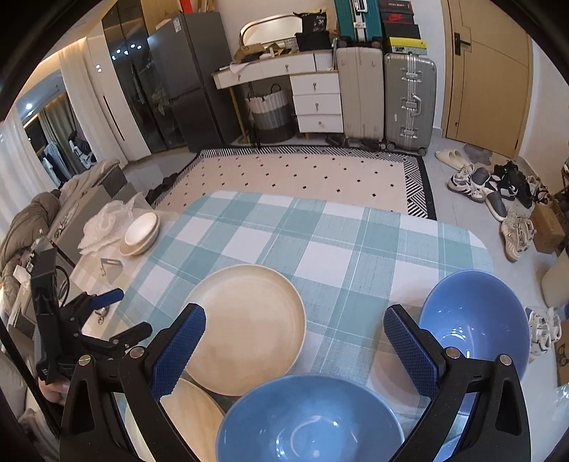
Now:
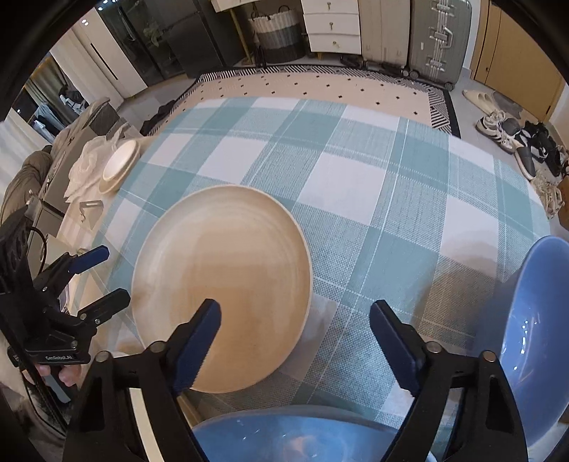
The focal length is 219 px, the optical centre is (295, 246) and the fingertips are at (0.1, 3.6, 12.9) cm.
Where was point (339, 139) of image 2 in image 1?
[321, 230]
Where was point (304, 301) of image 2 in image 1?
[300, 336]
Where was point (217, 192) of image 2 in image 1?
[240, 269]
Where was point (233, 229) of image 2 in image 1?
[252, 293]
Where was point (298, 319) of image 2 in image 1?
[295, 349]
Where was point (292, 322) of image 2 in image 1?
[293, 349]
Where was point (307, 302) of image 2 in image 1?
[302, 337]
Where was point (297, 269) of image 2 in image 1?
[296, 316]
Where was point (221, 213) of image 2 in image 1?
[243, 282]
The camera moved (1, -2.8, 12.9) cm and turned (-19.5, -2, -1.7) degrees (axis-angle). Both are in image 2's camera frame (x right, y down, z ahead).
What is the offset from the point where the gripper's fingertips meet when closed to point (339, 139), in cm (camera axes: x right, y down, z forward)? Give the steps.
In image 1: (321, 230)
Lens distortion: too large to triangulate
Depth ~ 26.0 cm
Right of the camera ~ 5.8 cm
Down from the camera ~ -14.1 cm
From the fingertips = (right, down, depth) - fingertips = (5.8, -14.1, 26.0) - (0.1, 3.6, 12.9) = (5.7, -17.7, 13.1) cm
Would the fingertips close on that exact spot? no
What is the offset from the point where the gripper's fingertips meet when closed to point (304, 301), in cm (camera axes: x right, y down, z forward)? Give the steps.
In image 1: (300, 336)
Lens distortion: too large to triangulate
Depth ~ 17.7 cm
Right of the camera ~ 0.8 cm
Down from the camera ~ 4.6 cm
From the fingertips = (right, down, depth) - fingertips = (0.8, 4.6, 17.7) - (0.1, 3.6, 12.9) = (0.7, 1.0, 4.8) cm
Would the fingertips close on that exact spot? no
